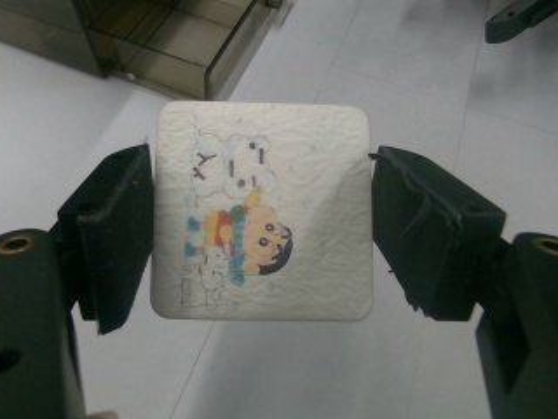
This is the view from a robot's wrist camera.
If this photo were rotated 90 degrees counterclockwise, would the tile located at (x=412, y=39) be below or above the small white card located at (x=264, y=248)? above
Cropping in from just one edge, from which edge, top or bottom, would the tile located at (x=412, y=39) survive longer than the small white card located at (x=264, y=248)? bottom
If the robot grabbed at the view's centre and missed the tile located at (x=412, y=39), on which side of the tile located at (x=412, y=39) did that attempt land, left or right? left
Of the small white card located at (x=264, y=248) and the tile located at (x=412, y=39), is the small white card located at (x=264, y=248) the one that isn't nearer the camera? no
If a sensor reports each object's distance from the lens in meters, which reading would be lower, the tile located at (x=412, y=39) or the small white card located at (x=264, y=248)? the small white card
